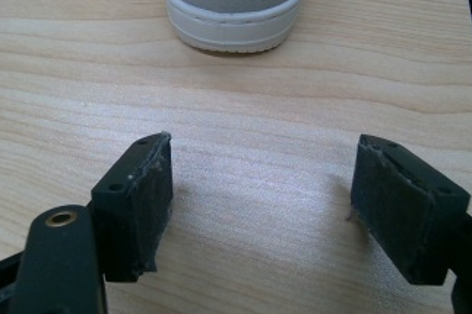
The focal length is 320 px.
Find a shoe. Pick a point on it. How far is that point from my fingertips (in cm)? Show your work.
Where the fingertips would meet: pixel (261, 164), depth: about 11.2 cm
Shoe: pixel (233, 8), depth: about 11.6 cm
Ahead = object depth - fingertip depth = 11.6 - 11.2 = 0.4 cm
Right of the fingertips: about -1.0 cm
Down from the fingertips: about -5.7 cm
Total distance = sqrt(ahead^2 + right^2 + down^2) = sqrt(0.4^2 + (-1.0)^2 + (-5.7)^2) = 5.8 cm
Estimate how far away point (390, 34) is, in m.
0.145
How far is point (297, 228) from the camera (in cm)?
10.3
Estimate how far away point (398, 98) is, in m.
0.128
